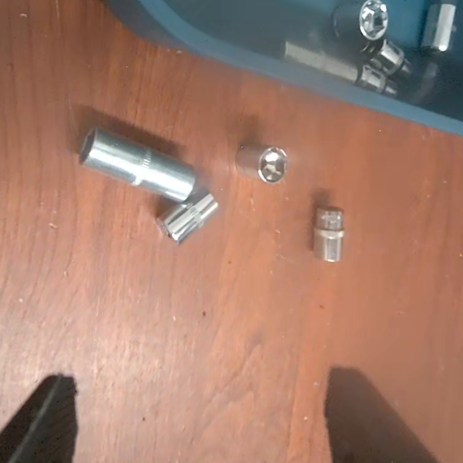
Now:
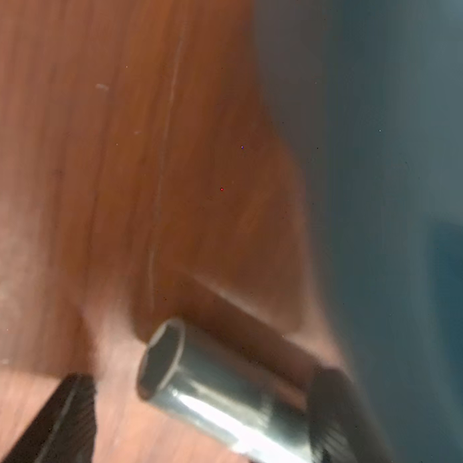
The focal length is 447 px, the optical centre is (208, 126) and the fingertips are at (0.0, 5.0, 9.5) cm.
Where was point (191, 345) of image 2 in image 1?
[101, 132]
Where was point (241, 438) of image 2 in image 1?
[137, 175]
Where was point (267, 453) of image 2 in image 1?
[152, 178]
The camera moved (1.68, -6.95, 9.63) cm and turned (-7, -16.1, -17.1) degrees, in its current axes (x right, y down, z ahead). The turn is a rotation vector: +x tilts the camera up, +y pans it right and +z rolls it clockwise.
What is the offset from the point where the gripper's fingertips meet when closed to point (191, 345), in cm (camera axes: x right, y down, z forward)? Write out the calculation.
In image 1: (101, 132)
Lens distortion: small
With the camera's turn undone = (101, 132) rotated by (7, 16.1, 17.1) degrees = (238, 65)
Parallax in y = 65 - 345 = -280 px
Pixels from centre = 65 - 126 = -61 px
Depth = (focal length * move down - pixels from centre * move ahead) / parallax = (447 * (-6.95) - (-61) * 9.63) / (-280) = (-3106.65 - (-587.43)) / (-280) = -2519.22 / (-280) = 9.0 cm
Right of the camera ≈ -0.3 cm
Down from the camera ≈ 4.1 cm
Offset = (right, down, depth) - fingertips = (-0.3, 4.1, 9.0) - (0.0, 5.0, 9.5) = (-0.3, -0.9, -0.5) cm
Between the fingers? maybe
